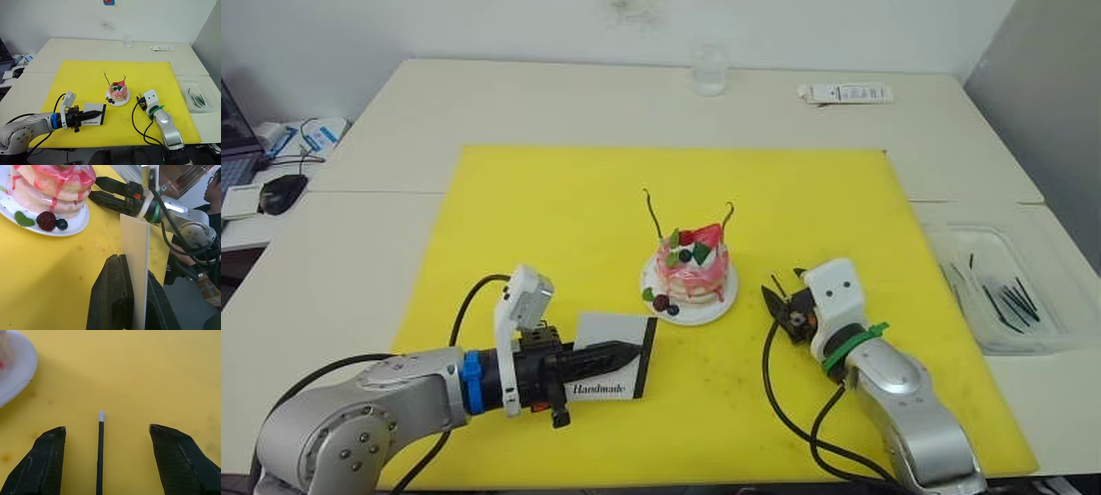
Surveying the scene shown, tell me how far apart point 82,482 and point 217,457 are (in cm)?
7.8

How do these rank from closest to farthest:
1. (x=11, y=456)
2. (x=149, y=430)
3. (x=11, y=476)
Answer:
(x=11, y=476) < (x=11, y=456) < (x=149, y=430)

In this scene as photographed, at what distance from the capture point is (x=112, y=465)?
97 mm

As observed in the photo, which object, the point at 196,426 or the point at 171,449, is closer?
the point at 171,449

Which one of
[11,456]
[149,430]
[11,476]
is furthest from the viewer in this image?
[149,430]

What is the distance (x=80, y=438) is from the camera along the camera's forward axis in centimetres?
10.5

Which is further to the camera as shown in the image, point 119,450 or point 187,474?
point 119,450

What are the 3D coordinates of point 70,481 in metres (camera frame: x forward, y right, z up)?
(0.088, -0.018, -0.032)

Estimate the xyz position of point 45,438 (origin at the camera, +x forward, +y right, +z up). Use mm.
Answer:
(85, -29, -12)

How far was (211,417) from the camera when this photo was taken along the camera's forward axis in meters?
0.138

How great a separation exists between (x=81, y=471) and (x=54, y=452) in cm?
2.1

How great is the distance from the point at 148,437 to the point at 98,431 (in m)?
0.028

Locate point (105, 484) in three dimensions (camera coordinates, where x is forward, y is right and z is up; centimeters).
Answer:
(9.0, -0.2, -3.4)

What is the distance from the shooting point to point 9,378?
0.351 feet

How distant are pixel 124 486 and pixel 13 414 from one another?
74 mm

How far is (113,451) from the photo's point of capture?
10.2cm

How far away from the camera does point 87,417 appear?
115 mm

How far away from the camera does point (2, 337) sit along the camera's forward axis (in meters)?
0.109

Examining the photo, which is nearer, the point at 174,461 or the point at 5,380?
the point at 174,461

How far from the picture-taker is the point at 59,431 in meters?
0.095

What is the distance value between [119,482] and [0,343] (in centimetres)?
10.1

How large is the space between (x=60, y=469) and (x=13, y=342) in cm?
9.8

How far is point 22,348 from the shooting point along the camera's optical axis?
129 millimetres
